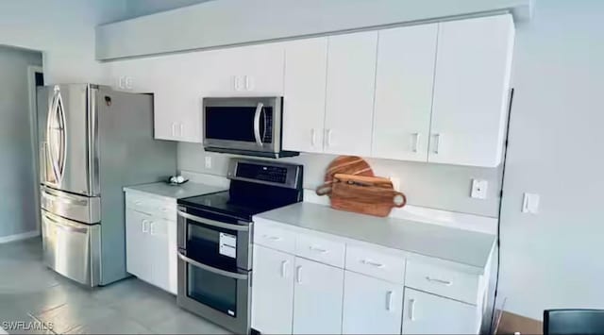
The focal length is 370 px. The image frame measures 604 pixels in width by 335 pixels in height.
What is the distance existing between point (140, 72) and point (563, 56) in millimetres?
3326

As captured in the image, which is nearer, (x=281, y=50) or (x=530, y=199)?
(x=530, y=199)

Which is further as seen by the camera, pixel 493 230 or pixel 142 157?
pixel 142 157

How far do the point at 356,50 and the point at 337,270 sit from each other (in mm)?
1317

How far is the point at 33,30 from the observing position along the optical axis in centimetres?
339

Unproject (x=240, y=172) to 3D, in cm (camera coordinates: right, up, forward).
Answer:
(-54, -4, 319)

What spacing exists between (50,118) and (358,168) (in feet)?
9.12

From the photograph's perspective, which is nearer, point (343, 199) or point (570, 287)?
point (570, 287)

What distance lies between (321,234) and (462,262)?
0.78m

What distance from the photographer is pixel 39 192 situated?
437cm

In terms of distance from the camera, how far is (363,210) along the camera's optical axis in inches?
102

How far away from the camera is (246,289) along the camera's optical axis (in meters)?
2.49

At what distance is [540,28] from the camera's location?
2043mm

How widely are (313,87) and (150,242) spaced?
1.96 m

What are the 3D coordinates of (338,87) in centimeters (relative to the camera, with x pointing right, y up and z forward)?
(23, 51, 232)

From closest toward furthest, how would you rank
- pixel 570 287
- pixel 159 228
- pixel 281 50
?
pixel 570 287 → pixel 281 50 → pixel 159 228

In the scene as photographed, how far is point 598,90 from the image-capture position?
6.35 ft

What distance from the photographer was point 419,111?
2053mm

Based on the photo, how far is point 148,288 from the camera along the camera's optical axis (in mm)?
3299

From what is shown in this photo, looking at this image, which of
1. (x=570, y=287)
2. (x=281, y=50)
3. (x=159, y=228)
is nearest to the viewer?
(x=570, y=287)

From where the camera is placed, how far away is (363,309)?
6.77 ft

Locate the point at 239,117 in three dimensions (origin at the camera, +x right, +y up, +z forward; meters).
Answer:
(-0.47, 0.37, 2.75)

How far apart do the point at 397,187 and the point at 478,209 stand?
52cm
